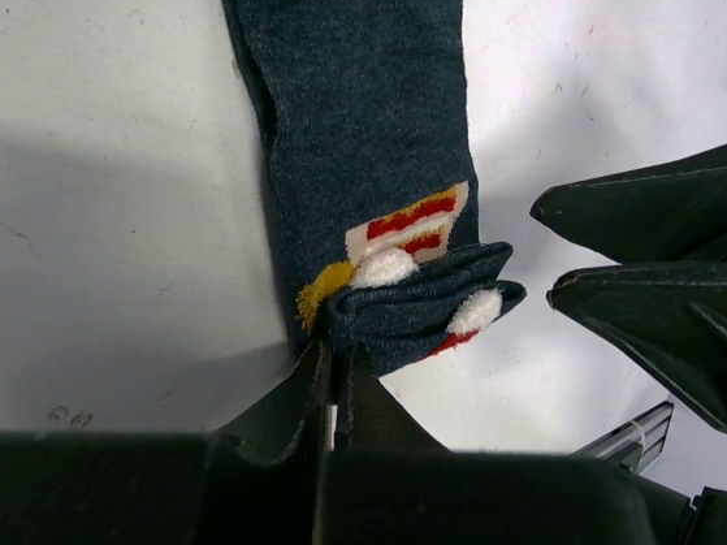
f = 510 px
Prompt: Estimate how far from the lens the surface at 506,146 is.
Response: Approximately 20.9 centimetres.

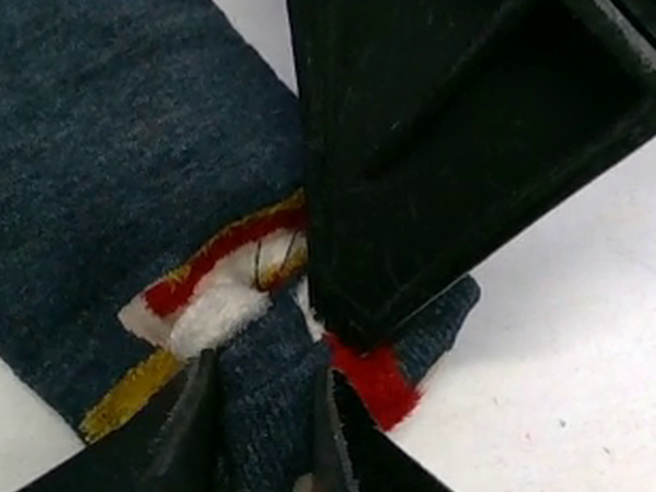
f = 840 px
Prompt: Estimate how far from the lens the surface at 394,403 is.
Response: Approximately 15.8 centimetres.

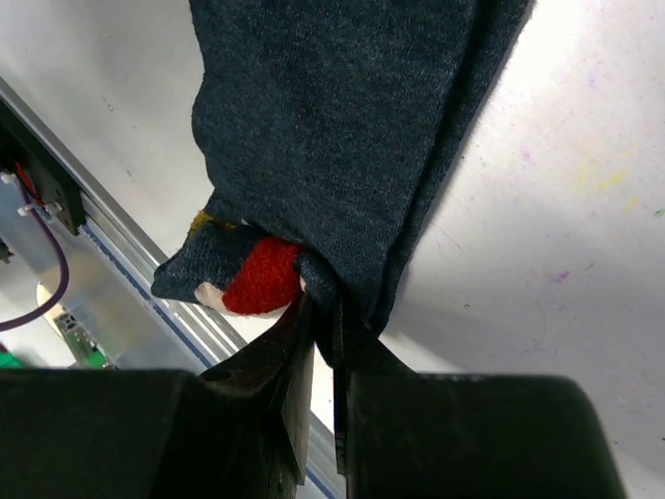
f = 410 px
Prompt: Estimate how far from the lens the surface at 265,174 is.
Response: Approximately 12.6 centimetres.

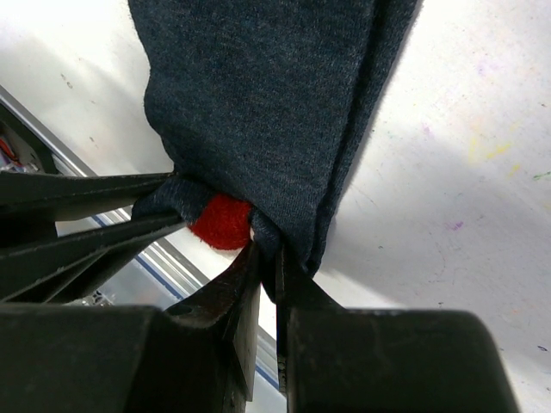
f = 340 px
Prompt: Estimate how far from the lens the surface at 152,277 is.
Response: Approximately 32.7 centimetres.

